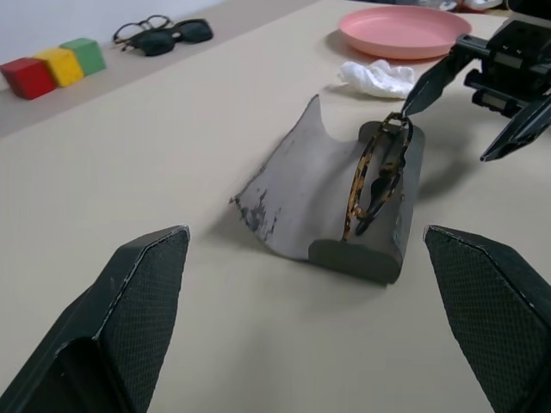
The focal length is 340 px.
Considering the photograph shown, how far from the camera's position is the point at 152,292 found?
0.074m

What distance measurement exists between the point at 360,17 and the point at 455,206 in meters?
0.461

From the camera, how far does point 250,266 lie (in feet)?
0.754

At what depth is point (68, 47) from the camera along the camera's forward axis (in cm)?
50.0

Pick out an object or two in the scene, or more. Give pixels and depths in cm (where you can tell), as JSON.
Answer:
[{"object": "case", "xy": [344, 198]}, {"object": "crumpled white cloth", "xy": [377, 77], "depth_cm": 39.2}]

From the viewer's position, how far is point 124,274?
0.218 ft

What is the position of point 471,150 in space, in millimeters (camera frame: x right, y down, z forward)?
(176, -52, 304)

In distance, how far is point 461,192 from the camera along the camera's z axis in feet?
0.878

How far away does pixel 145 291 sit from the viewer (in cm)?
7.1

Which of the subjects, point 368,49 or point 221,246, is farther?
point 368,49

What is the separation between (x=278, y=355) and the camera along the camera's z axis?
0.604 feet

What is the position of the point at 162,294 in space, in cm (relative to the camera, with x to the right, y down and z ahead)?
(-2.7, 2.1, 8.0)

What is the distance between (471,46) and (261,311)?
0.251m

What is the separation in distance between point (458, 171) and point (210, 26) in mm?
565

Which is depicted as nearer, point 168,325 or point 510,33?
point 168,325

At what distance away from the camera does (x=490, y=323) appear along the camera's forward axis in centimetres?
7.2

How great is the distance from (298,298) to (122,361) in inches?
6.20

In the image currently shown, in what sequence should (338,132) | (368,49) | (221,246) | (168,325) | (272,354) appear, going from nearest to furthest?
(168,325) → (272,354) → (221,246) → (338,132) → (368,49)
